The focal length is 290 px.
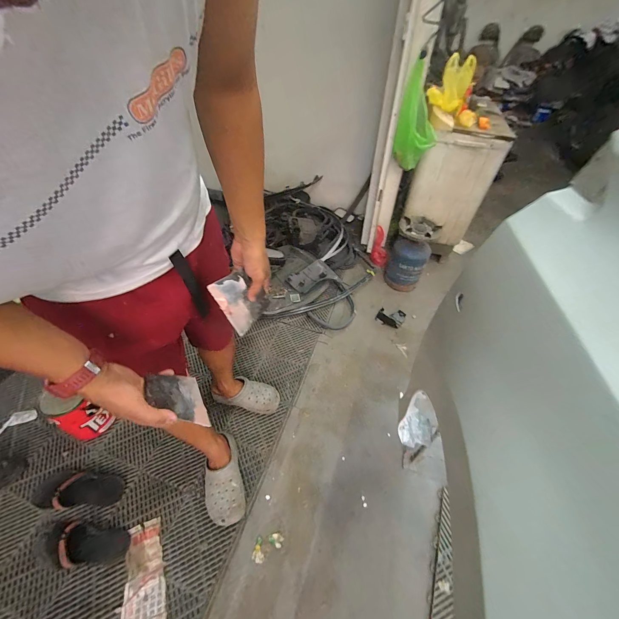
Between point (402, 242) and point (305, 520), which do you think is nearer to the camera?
point (305, 520)

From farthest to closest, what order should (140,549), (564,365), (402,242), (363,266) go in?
(363,266), (402,242), (140,549), (564,365)

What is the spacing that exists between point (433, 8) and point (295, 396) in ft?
5.103

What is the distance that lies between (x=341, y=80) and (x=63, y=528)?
2.444 m

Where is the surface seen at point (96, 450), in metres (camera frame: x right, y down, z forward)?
(-0.771, 0.510, 1.041)

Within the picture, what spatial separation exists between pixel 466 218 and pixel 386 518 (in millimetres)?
1433

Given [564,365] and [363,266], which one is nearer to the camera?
[564,365]

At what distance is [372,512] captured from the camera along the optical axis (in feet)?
3.134

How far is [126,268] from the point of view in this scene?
1.353 ft

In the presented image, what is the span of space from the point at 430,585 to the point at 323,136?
2289mm

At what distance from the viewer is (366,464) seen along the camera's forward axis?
106.1 cm

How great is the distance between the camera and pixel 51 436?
106.5 centimetres

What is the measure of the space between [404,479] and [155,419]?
931mm

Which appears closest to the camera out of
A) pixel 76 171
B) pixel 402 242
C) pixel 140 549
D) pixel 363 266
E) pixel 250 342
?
pixel 76 171

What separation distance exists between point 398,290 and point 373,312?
25.2 cm

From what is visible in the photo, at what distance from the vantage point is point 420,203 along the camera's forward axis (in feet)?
4.964

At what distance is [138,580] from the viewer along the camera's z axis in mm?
813

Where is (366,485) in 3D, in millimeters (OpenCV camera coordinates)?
(201, 617, 1011)

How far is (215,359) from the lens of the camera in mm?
1001

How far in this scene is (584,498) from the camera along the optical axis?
233 mm

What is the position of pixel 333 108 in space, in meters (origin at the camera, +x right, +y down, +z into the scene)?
(0.153, -1.305, 1.866)

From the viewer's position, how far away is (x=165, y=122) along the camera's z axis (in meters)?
0.268
